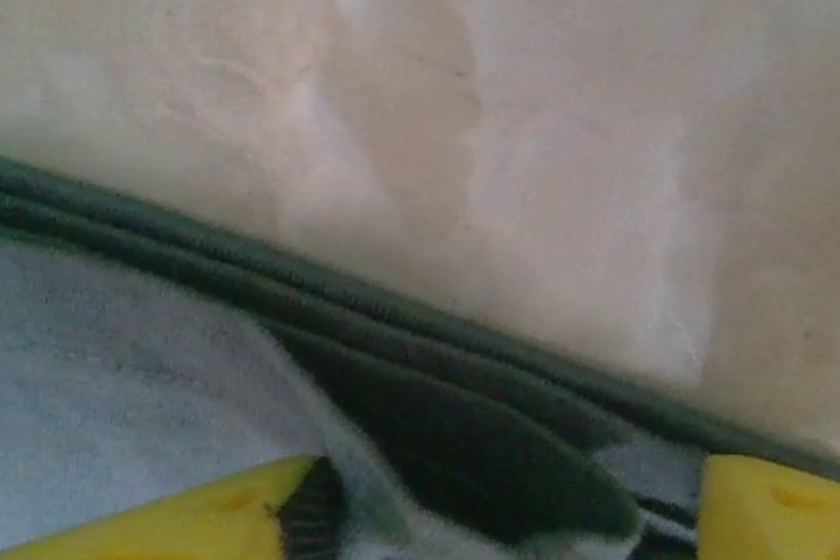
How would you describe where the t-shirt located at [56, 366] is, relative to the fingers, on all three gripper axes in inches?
Approximately 2.2 in to the left, 0.4 in up and 0.4 in forward.
